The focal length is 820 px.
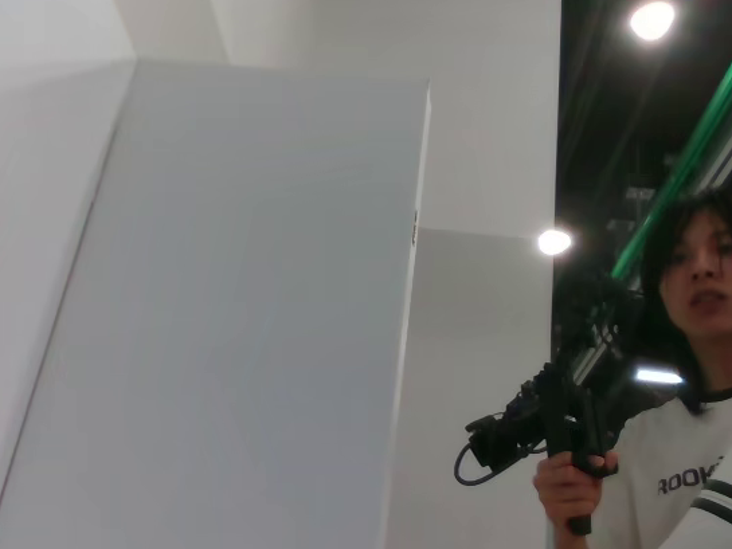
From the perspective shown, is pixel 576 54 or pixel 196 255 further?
pixel 576 54

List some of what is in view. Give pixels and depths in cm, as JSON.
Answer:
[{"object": "person", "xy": [691, 363], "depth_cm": 117.0}]

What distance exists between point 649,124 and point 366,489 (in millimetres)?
3980

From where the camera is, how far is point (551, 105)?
231.8cm

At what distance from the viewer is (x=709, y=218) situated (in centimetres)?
114.5

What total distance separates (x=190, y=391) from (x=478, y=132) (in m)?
1.584

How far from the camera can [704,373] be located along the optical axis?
1.142 metres

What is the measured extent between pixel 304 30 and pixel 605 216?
3214 mm

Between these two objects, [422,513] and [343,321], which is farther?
[422,513]

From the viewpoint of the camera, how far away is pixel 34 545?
0.803 m

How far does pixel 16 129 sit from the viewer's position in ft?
2.633

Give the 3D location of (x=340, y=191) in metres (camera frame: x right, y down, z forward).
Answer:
(-0.031, -0.100, 0.979)

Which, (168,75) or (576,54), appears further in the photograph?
(576,54)

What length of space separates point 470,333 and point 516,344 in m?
0.111

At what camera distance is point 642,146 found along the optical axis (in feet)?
14.890

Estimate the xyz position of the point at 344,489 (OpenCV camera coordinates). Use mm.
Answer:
(-22, 217, 823)

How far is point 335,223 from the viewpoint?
3.147 feet

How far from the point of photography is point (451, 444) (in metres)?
1.833
